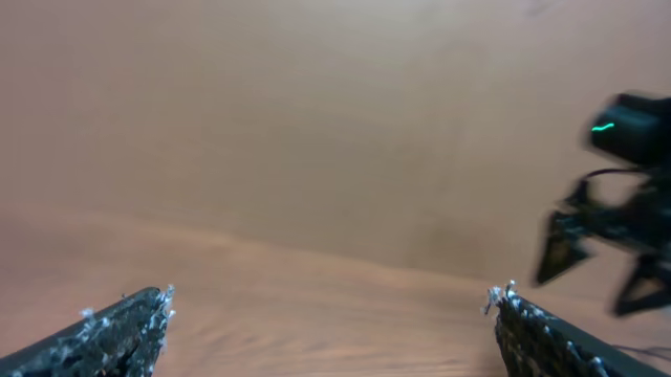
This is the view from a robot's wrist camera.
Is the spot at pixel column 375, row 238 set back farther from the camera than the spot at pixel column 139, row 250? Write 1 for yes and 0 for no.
1
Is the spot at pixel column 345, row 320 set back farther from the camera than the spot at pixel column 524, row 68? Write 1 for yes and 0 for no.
0
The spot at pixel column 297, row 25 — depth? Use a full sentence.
The camera sees the spot at pixel column 297, row 25 at a depth of 54.4 cm.
